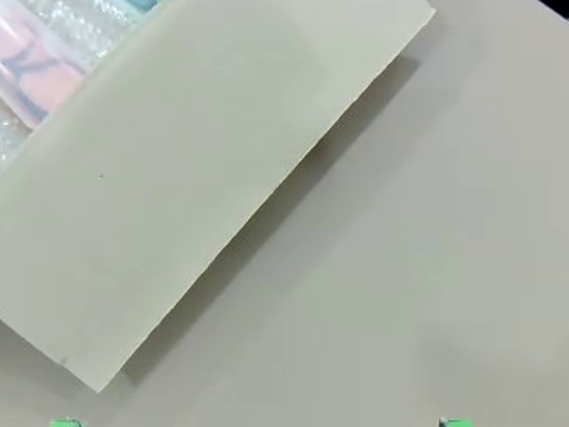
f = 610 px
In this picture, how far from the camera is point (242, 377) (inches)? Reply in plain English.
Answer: Looking through the camera, point (242, 377) is about 14.8 inches away.
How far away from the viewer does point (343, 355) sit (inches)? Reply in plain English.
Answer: The camera is separated from point (343, 355) by 14.9 inches.
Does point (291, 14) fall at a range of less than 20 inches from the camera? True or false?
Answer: True.
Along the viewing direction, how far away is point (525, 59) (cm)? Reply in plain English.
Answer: The range from the camera to point (525, 59) is 43.3 centimeters.
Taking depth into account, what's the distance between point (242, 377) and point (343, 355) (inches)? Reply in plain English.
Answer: As the crow flies, point (242, 377) to point (343, 355) is 2.6 inches.
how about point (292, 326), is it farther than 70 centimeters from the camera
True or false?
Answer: False.
